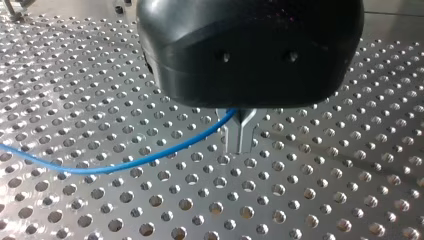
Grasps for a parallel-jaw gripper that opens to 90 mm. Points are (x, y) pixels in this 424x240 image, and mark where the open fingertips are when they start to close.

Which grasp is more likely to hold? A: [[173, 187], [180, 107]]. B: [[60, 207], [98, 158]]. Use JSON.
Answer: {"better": "B", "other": "off_balance"}

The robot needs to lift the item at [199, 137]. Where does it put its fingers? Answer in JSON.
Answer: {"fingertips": [[75, 204], [104, 162]]}

